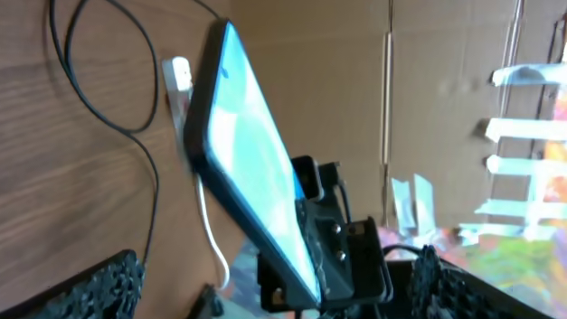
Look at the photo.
Prompt: Do you think the spot at pixel (393, 305) or the spot at pixel (353, 33) is closer to the camera?
Response: spot at pixel (393, 305)

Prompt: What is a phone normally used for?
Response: It is normally used for making calls, sending messages and running apps.

Prompt: please estimate depth for the spot at (177, 79)
Measure in millimeters. Just the number.
Response: 525

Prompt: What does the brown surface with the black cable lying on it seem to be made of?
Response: It looks like wood, or a wood-effect material.

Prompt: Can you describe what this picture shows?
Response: A phone with a bright screen is tilted up against a black mechanical part between two dark gripper fingers, with cables on a brown wood-like surface and taped cardboard beside it.

Prompt: How much more depth does the spot at pixel (335, 50) have than the spot at pixel (312, 280) (millimeters)? Just the number.
Response: 674

Prompt: Depth estimate for the phone at (250, 165), please. Measure in millimeters. Just the number.
Response: 102

